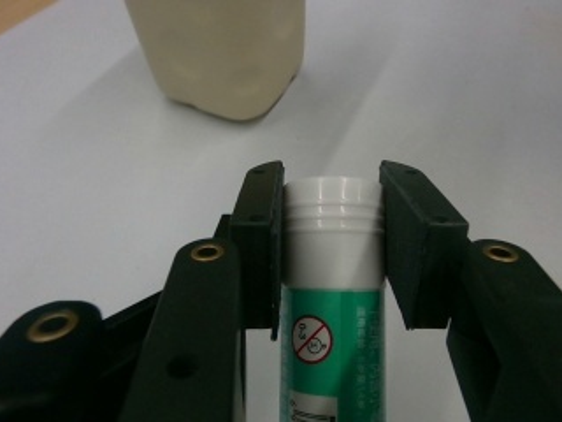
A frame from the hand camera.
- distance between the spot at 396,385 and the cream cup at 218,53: 6.9 in
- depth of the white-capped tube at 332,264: 3.0 in
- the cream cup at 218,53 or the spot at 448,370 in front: the spot at 448,370
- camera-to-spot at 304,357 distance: 3.0 in
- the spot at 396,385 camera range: 5.9 in
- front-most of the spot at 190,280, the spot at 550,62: the spot at 190,280
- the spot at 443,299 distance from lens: 2.8 in
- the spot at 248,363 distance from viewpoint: 6.3 in
